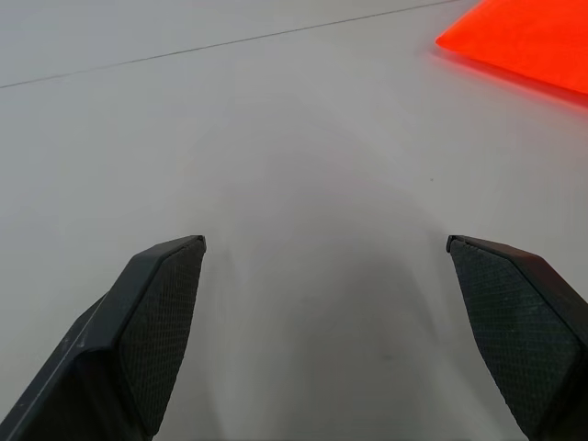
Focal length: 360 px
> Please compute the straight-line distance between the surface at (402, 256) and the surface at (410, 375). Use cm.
3.8 cm.
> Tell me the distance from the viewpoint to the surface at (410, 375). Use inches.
3.9 in.
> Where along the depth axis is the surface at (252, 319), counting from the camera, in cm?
11.2 cm.
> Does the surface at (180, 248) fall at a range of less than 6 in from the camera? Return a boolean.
True
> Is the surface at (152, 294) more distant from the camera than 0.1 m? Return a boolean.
False
